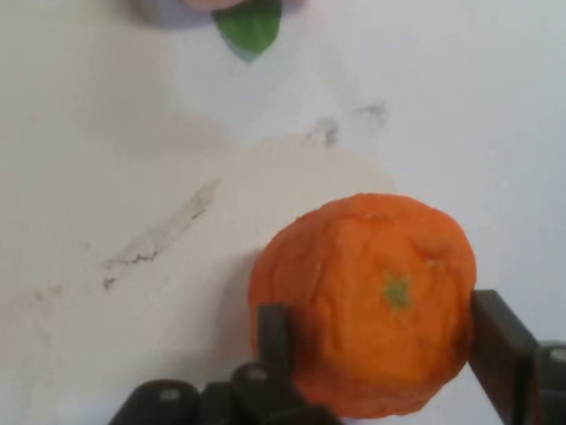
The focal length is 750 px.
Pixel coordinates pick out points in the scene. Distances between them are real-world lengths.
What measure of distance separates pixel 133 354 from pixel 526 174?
0.16 metres

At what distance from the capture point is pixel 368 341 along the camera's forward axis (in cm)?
17.0

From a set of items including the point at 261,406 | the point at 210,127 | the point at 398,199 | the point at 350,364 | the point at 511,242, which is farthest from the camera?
the point at 511,242

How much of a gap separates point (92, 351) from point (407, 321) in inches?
4.19

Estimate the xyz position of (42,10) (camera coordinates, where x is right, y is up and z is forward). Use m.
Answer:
(-0.083, 0.070, 0.256)

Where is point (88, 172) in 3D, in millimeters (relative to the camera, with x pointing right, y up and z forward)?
(-64, 13, 246)

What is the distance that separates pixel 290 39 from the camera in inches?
11.03

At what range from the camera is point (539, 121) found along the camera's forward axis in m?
0.30

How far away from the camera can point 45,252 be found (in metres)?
0.23

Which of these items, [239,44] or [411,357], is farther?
[239,44]

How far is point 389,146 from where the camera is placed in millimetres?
279

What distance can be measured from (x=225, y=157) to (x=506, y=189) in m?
0.11

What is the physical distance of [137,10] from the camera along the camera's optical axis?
0.27 m

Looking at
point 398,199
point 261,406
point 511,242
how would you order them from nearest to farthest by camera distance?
point 261,406 < point 398,199 < point 511,242

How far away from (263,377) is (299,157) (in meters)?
0.14

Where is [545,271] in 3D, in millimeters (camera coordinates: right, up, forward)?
(96, -22, 283)

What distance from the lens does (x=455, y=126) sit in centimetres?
29.0

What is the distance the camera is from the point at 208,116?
26.3 cm

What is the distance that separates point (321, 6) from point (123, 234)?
0.384 feet

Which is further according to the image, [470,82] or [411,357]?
[470,82]

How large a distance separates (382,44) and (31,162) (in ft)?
0.45

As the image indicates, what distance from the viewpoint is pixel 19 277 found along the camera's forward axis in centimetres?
23.1

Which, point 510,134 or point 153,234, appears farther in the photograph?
point 510,134
